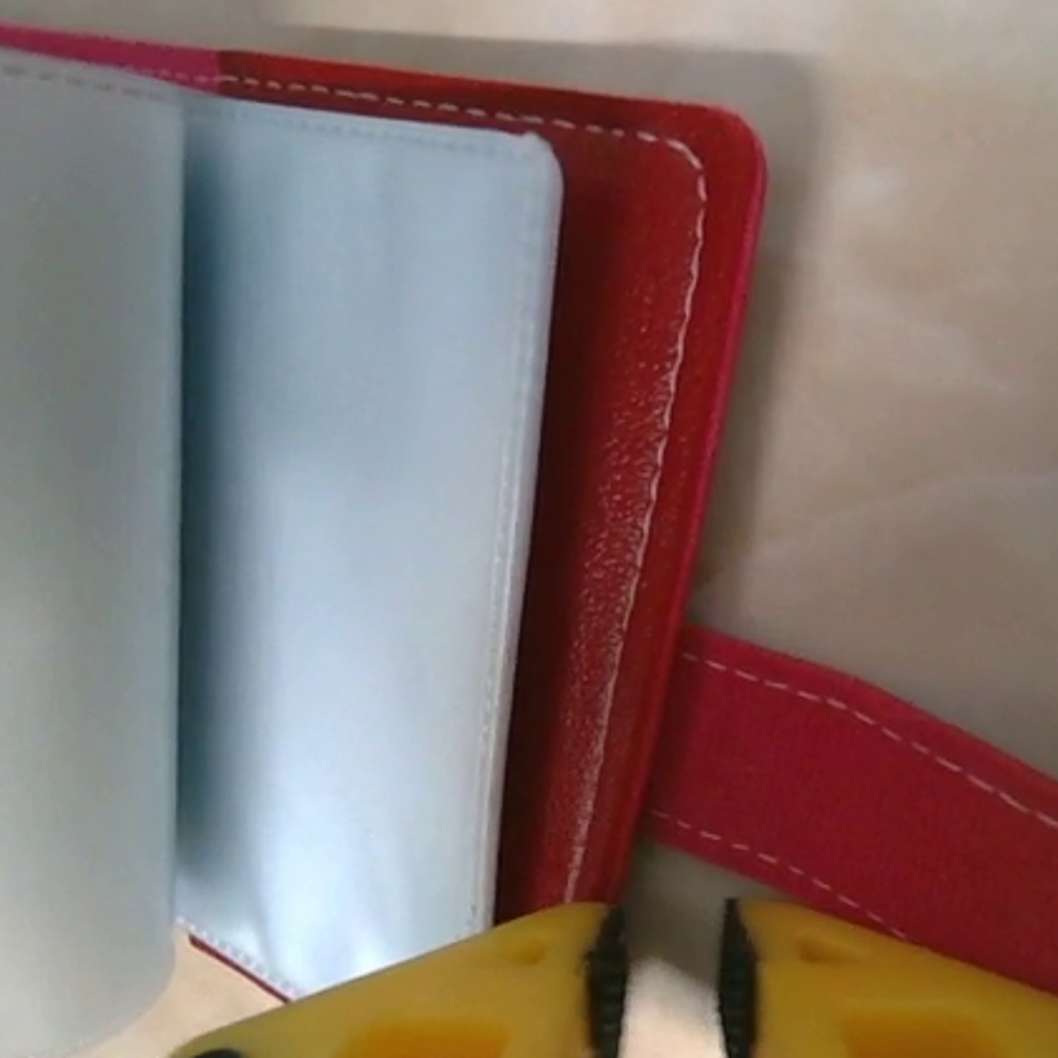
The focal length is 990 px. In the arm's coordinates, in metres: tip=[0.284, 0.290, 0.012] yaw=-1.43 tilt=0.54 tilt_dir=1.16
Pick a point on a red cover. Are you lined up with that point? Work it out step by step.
Red cover: at (644, 463)
Spot straight below the gripper: (686, 935)
Gap right in the picture ≈ -0.001 m
Gap up in the picture ≈ 0.046 m
Picture right, in the arm's axes = (cos(yaw), sin(yaw)) = (cos(-1.43), sin(-1.43)) = (0.140, -0.990)
Picture up, in the arm's axes = (-sin(yaw), cos(yaw)) = (0.990, 0.140)
Move = gap right × picture right + gap up × picture up = -0.001 × (0.140, -0.990) + 0.046 × (0.990, 0.140) = (0.045, 0.007) m
Goal = tip + move = (0.284, 0.290) + (0.045, 0.007) = (0.329, 0.297) m
Length of the move = √(0.045² + 0.007²) = 0.046 m
Lined up (within 0.02 m)? 0.046 ≥ 0.02, so no
